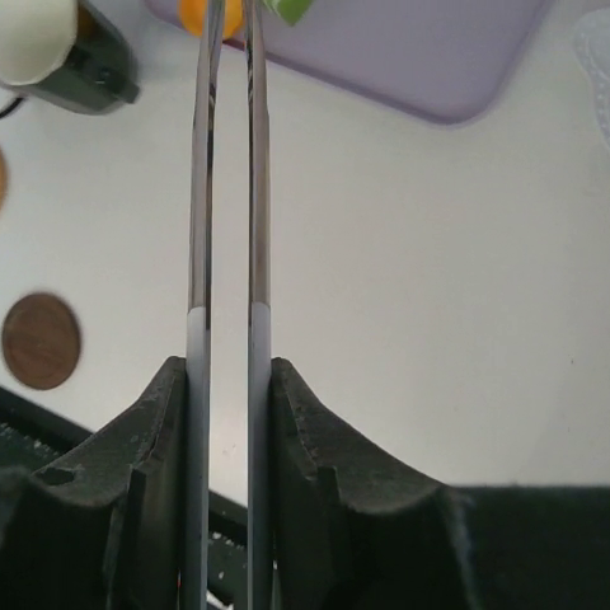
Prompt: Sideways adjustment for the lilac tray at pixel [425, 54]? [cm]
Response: Estimate: 13.8 cm to the right.

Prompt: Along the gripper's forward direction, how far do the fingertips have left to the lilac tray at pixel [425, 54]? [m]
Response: That'd be 0.307 m.

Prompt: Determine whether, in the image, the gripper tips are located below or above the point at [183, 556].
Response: In the image, the gripper tips are above the point at [183, 556].

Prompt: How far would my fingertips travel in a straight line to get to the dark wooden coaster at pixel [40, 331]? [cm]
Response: 40.7 cm, roughly.

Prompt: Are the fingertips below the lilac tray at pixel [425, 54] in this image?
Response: Yes.

